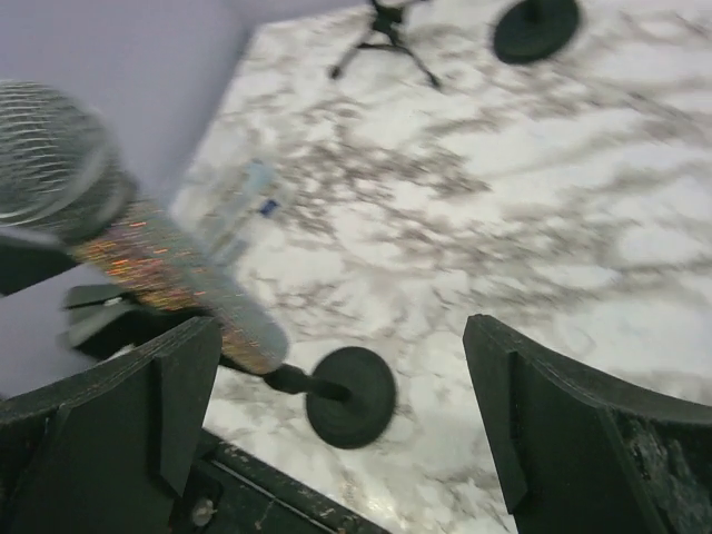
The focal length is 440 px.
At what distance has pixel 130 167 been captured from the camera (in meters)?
0.749

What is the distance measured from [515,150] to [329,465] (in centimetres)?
41.2

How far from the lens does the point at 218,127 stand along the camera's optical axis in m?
0.789

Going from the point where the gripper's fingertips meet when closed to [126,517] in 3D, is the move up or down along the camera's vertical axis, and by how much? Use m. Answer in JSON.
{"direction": "down", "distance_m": 0.032}

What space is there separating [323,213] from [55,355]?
50.1 cm

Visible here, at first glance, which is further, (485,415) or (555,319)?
(555,319)

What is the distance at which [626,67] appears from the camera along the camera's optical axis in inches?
19.02

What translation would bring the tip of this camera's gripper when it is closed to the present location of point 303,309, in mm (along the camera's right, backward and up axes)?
(-65, -410, -32)

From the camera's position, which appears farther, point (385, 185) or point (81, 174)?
point (385, 185)

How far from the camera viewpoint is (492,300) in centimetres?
45.6

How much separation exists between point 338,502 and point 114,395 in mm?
426

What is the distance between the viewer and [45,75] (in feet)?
2.050

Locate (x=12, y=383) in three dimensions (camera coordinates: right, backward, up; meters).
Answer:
(-0.526, -0.656, -0.173)

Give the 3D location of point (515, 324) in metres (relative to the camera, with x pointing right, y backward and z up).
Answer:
(0.157, -0.437, -0.055)

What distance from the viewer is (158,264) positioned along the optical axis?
190mm

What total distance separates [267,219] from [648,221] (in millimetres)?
475

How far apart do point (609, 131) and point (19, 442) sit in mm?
543

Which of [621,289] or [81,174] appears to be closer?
[81,174]

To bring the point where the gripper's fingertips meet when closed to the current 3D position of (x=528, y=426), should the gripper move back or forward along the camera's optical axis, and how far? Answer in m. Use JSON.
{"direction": "back", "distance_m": 0.053}

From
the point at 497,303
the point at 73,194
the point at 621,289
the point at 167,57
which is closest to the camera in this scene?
the point at 73,194

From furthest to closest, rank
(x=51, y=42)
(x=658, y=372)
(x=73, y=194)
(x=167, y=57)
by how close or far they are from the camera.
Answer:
(x=167, y=57), (x=51, y=42), (x=658, y=372), (x=73, y=194)

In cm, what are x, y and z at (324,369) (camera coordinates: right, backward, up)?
(-4.0, -50.4, -11.6)

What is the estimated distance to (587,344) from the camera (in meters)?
0.402

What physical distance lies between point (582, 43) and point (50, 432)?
626 millimetres

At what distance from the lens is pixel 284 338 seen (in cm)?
30.9

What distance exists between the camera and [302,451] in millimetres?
490

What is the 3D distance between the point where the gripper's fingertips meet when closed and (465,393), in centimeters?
32.4
